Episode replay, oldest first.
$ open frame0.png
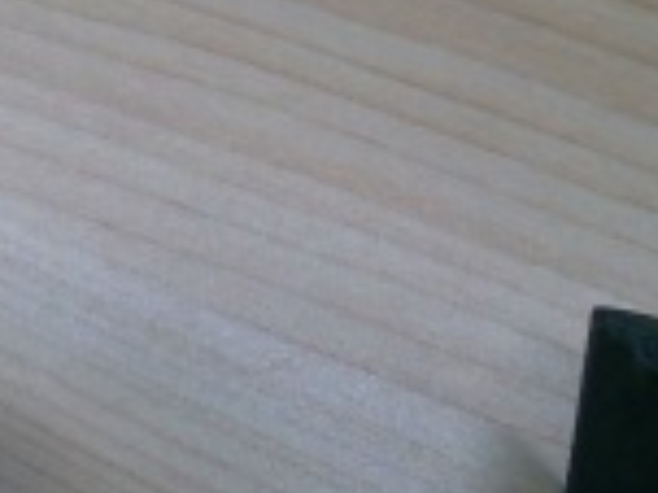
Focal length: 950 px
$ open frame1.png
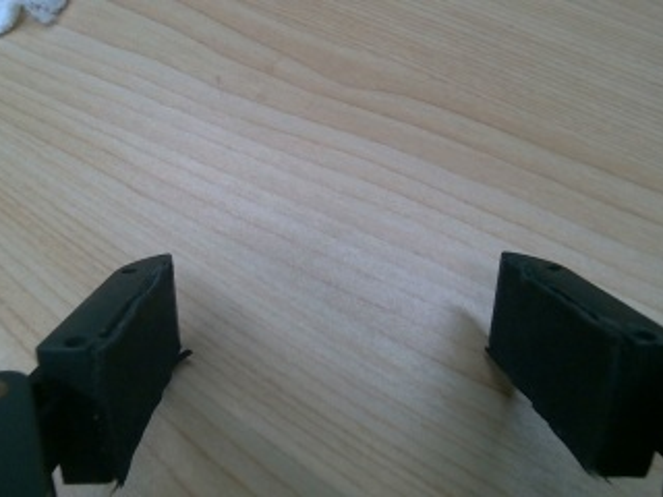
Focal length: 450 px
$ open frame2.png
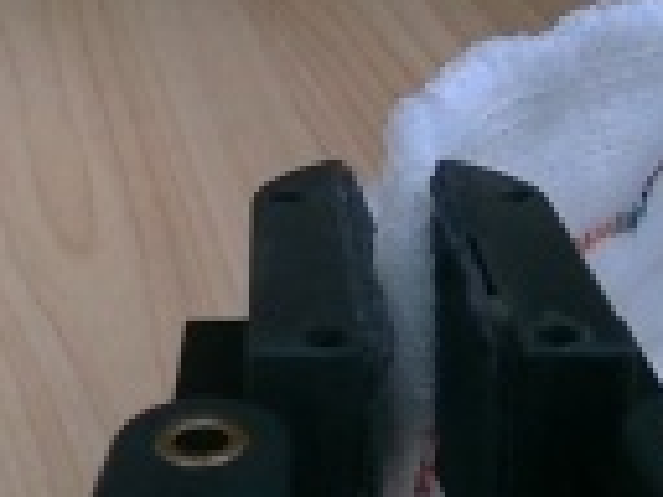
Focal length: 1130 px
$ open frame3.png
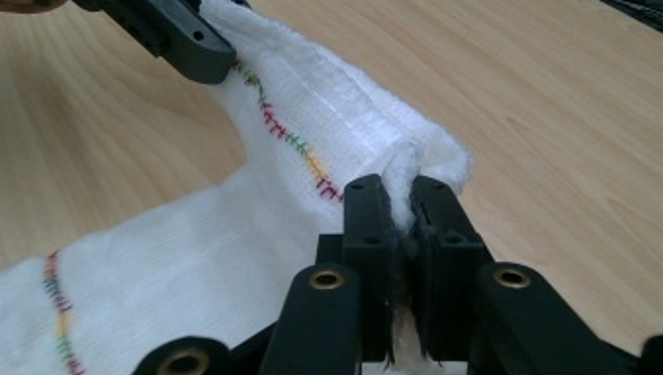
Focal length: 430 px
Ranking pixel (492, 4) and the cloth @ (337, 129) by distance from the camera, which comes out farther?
pixel (492, 4)
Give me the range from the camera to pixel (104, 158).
~24.5 cm
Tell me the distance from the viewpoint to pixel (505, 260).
~20.5 cm
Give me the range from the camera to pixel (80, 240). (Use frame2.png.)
~19.1 cm
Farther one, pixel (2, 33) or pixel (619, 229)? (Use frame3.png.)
pixel (2, 33)
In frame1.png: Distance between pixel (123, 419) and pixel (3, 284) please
~6.9 cm
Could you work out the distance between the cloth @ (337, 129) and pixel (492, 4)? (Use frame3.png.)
~29.9 cm
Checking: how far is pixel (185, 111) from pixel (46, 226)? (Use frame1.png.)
~5.3 cm
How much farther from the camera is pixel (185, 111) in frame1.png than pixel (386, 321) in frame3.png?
6.2 cm
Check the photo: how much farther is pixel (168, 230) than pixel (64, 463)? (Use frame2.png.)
~2.6 cm
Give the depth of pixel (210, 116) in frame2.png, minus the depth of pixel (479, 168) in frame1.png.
7.8 cm
